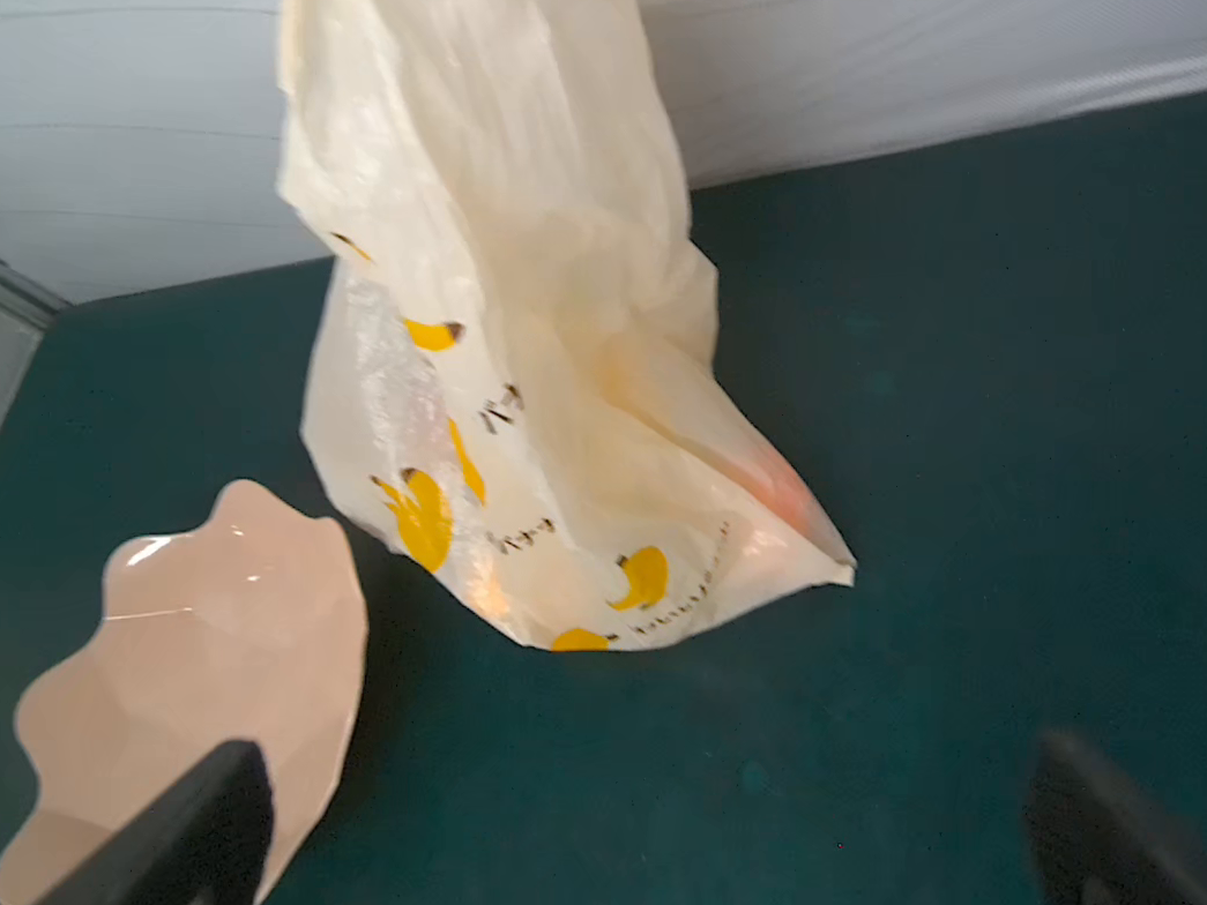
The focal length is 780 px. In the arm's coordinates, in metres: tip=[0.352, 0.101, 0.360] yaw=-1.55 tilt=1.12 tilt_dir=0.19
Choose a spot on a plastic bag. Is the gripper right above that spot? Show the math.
Plastic bag: at (498, 271)
Going straight down, the gripper lands at: (869, 898)
Offset right in the picture ~ -0.066 m
Offset up in the picture ~ 0.151 m
Picture right, in the arm's axes = (cos(yaw), sin(yaw)) = (cos(-1.55), sin(-1.55)) = (0.021, -1.000)
Picture up, in the arm's axes = (-sin(yaw), cos(yaw)) = (1.000, 0.021)
Move = offset right * picture right + offset up * picture up = -0.066 * (0.021, -1.000) + 0.151 * (1.000, 0.021) = (0.150, 0.069) m
New position = tip + move = (0.352, 0.101) + (0.150, 0.069) = (0.502, 0.170) m
Distance to move = sqrt(0.150**2 + 0.069**2) = 0.165 m
Lined up (within 0.02 m)? 0.165 >= 0.02, so no
